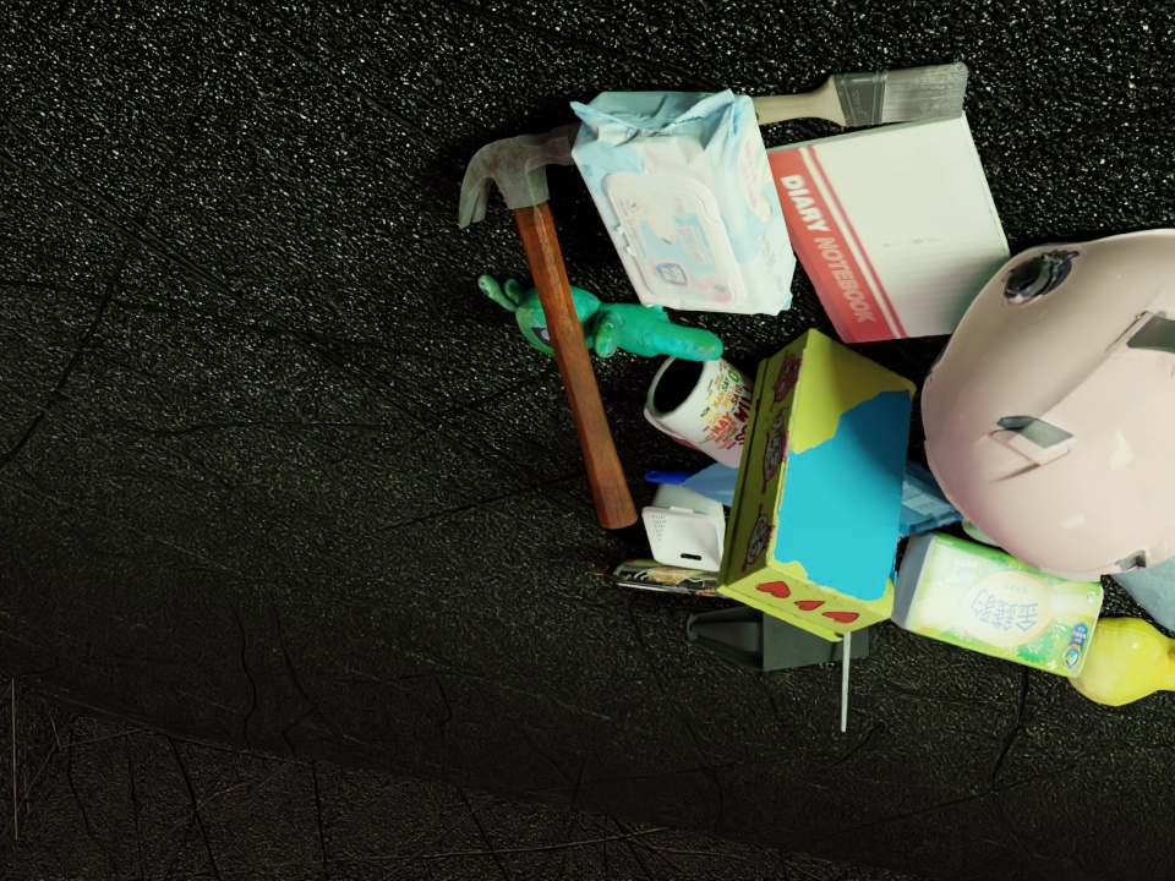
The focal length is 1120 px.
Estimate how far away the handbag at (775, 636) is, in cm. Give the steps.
Endpoints: (687, 621), (867, 655)
True span ≈ 21.9 cm
Span in the image = √((867 - 687)² + (655 - 621)²) = 183 px
Depth = focal length × true span / span in the image = 1120 × 21.9 / 183 = 134.0 cm
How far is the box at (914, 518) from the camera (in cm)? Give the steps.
Endpoints: (684, 486), (936, 482)
True span ≈ 24.2 cm
Span in the image = √((936 - 684)² + (486 - 482)²) = 252 px
Depth = focal length × true span / span in the image = 1120 × 24.2 / 252 = 107.6 cm
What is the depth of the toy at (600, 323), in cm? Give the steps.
Endpoints: (504, 308), (717, 335)
True span ≈ 17.0 cm
Span in the image = √((717 - 504)² + (335 - 308)²) = 215 px
Depth = focal length × true span / span in the image = 1120 × 17.0 / 215 = 88.6 cm
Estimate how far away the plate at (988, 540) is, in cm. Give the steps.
Endpoints: (982, 438), (1095, 580)
True span ≈ 15.8 cm
Span in the image = √((1095 - 982)² + (580 - 438)²) = 181 px
Depth = focal length × true span / span in the image = 1120 × 15.8 / 181 = 97.8 cm
